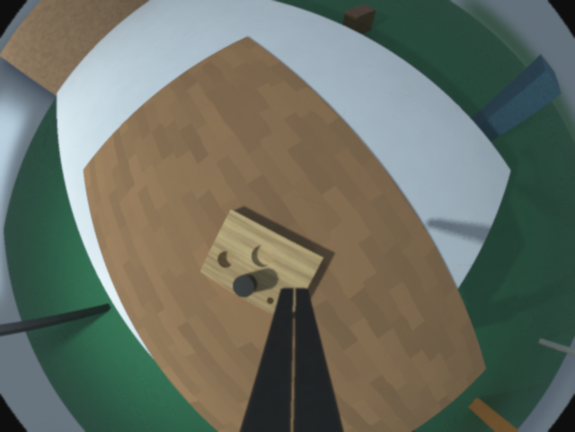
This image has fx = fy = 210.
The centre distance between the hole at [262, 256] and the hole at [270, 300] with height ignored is 0.04 m.
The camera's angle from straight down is 9°.
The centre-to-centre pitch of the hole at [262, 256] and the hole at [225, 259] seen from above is 0.04 m.
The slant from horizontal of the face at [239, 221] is 0°.
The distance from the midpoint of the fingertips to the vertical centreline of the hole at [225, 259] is 0.07 m.
